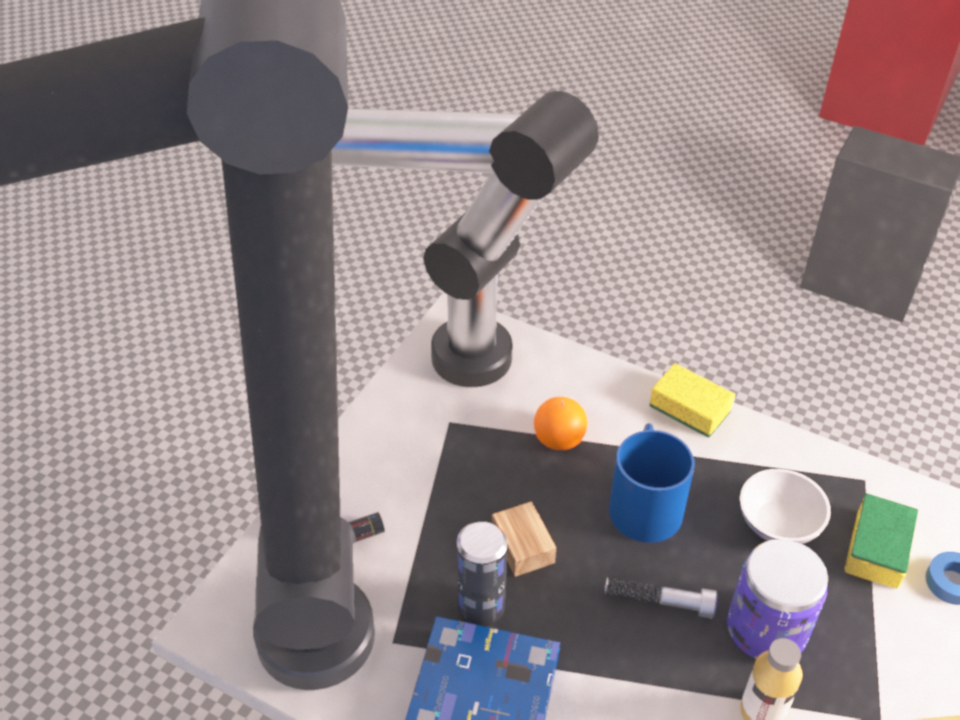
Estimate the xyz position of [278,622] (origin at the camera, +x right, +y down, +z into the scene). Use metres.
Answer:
(-0.201, 0.262, 1.155)

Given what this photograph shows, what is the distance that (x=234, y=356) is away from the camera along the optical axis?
8.062 feet

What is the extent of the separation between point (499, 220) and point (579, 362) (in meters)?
0.319

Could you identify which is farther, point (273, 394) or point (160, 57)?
point (273, 394)

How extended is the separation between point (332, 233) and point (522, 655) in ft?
1.881

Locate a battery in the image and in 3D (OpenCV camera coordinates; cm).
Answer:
(367, 526), at (-13.2, 19.6, 136.0)

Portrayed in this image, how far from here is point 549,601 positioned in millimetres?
1318

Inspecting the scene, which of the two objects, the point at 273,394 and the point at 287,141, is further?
the point at 273,394

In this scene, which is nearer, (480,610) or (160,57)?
(160,57)

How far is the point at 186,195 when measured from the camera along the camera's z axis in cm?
283.2

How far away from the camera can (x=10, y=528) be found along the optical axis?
2150 mm

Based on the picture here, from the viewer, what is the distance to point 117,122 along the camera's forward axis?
2.423 ft

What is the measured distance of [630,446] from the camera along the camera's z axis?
1.367 m

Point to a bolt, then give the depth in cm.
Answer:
(668,596), 129.6 cm

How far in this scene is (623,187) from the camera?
9.393ft

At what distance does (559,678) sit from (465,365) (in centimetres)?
44.6

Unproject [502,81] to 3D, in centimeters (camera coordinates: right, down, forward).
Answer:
(6.2, -76.6, 318.4)

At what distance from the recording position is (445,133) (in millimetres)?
1258

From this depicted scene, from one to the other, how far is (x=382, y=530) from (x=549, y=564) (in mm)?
201
